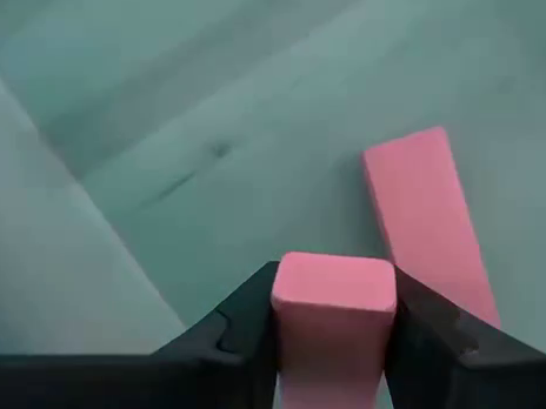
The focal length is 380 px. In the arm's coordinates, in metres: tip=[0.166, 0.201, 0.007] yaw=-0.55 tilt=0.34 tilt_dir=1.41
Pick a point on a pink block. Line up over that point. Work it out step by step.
Pink block: at (334, 308)
Going straight down, the gripper lands at: (328, 281)
Error right in the image ≈ 0.003 m
Error up in the image ≈ 0.002 m
Image right, in the arm's axes = (cos(yaw), sin(yaw)) = (cos(-0.55), sin(-0.55)) = (0.853, -0.523)
Image up, in the arm's axes = (-sin(yaw), cos(yaw)) = (0.523, 0.853)
Move = error right × image right + error up × image up = 0.003 × (0.853, -0.523) + 0.002 × (0.523, 0.853) = (0.004, 0.000) m
New position = tip + move = (0.166, 0.201) + (0.004, 0.000) = (0.170, 0.201) m
Distance to move = √(0.004² + 0.000²) = 0.004 m
Lined up before the move (within 0.02 m)? 0.004 < 0.02, so yes
